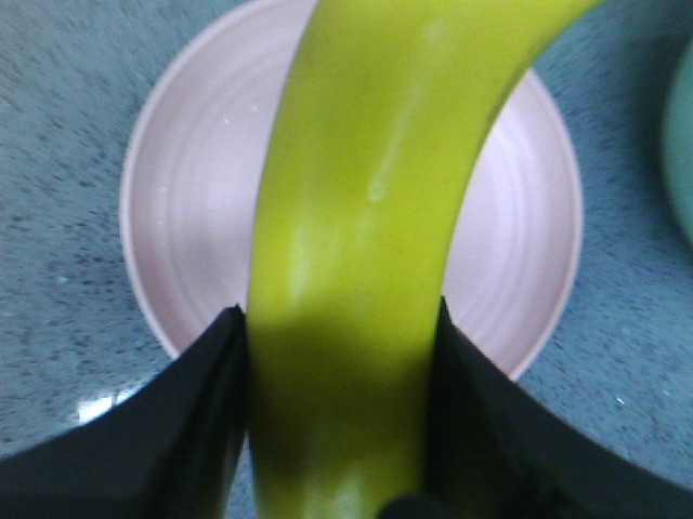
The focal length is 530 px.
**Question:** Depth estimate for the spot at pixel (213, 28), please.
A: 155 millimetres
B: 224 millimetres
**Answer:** B

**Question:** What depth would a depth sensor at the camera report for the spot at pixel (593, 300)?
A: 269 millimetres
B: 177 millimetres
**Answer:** A

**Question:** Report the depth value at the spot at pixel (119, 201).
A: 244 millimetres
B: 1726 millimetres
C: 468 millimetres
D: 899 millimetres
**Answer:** A

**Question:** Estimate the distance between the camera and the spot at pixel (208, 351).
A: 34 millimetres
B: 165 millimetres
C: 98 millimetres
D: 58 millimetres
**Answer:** C

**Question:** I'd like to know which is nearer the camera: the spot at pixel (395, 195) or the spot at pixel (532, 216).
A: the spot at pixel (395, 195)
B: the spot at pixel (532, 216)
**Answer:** A

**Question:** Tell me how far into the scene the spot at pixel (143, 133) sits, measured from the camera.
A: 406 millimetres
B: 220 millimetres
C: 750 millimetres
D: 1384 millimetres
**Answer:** B

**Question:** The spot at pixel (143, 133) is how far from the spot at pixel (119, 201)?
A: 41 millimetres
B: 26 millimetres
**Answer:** A

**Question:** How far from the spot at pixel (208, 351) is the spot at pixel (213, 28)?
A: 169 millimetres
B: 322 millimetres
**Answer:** A

